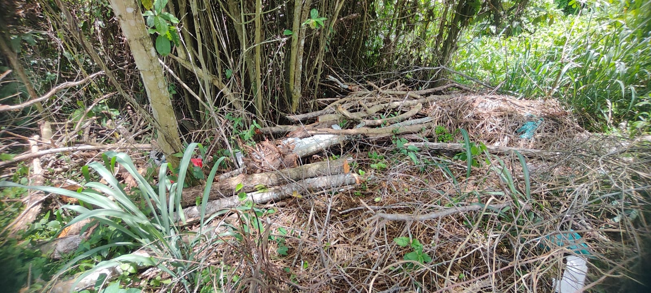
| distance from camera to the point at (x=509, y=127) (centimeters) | 299.6 |
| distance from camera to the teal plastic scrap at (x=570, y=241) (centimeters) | 165.3 |
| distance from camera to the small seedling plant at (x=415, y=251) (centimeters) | 174.1 |
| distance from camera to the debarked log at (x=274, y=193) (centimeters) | 224.6 |
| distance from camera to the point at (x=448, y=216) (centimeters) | 197.8 |
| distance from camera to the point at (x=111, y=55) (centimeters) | 276.4 |
